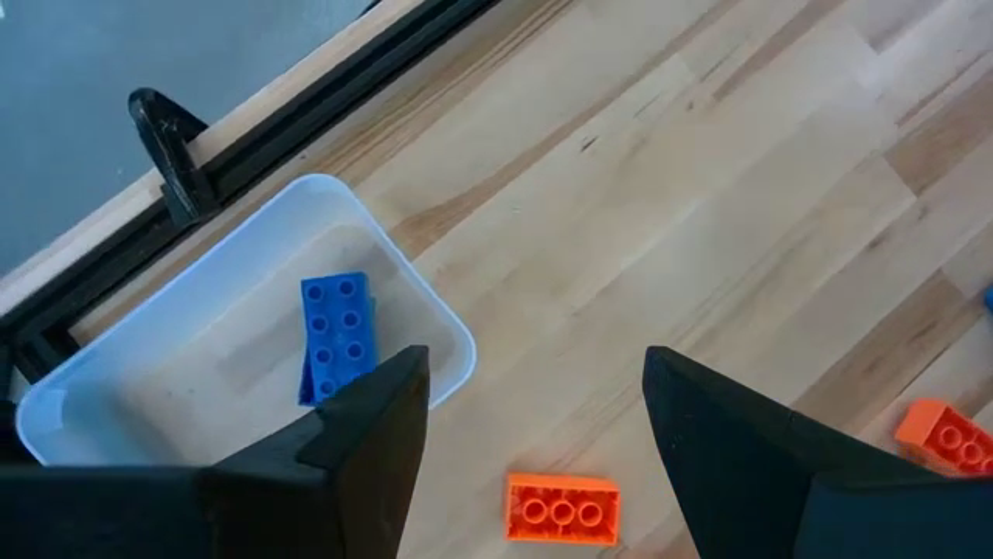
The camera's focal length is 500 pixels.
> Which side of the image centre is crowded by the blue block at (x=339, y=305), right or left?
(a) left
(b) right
a
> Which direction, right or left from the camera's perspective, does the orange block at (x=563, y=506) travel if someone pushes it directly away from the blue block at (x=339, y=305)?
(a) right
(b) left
a
